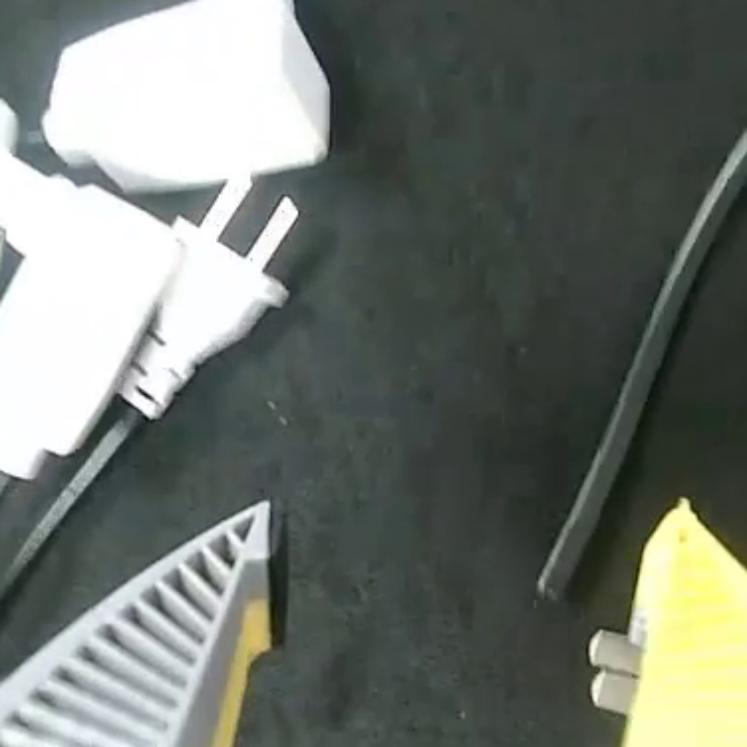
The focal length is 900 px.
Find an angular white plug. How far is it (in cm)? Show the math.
Position in the image: (189, 82)
Edge pixels: (45, 132), (303, 33)
Size in pixels = √((303 - 45)² + (132 - 33)²) = 276 px
True size ≈ 5.8 cm
Distance from the camera = focal length · true size / size in pixels = 900 · 5.8 / 276 = 18.9 cm
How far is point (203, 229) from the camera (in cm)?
19.1
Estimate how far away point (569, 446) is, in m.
0.173
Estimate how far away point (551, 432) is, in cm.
17.4
